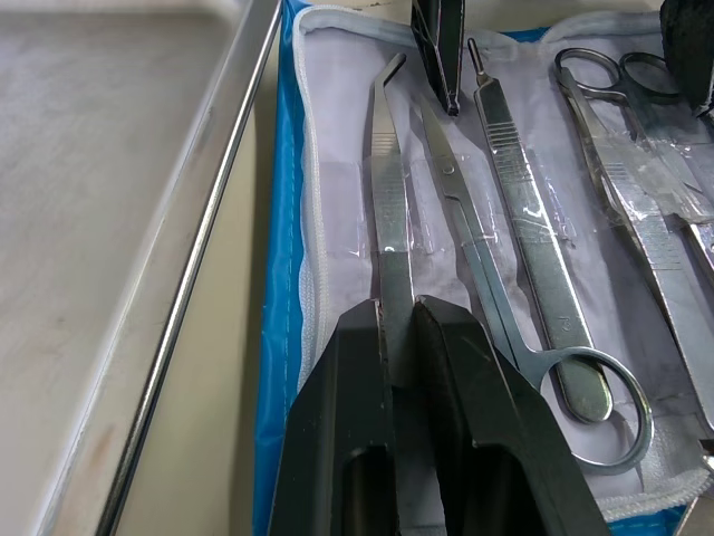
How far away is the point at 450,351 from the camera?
72mm

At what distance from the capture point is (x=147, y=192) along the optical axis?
13.1 cm

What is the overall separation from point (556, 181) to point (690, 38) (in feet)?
0.218

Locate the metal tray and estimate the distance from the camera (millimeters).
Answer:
(112, 169), 139 millimeters

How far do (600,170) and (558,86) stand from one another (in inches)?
1.52

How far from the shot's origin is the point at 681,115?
13.4 cm

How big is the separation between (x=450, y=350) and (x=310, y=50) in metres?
0.116

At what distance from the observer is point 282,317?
10.0cm

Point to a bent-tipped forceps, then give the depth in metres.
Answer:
(387, 194), 0.119 metres

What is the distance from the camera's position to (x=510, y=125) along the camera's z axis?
13.2cm

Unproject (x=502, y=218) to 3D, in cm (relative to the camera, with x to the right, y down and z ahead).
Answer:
(3.8, -1.3, 11.6)

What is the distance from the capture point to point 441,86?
135 millimetres

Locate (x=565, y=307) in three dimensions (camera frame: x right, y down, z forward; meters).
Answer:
(0.048, 0.009, 0.101)

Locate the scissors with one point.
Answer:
(503, 322)

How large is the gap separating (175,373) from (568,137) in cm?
12.7

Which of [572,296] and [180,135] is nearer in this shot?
[572,296]

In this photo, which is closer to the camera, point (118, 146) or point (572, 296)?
point (572, 296)

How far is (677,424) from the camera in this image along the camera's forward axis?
8.9 cm

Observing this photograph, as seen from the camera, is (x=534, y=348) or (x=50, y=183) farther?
(x=50, y=183)

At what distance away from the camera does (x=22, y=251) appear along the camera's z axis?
0.126 m
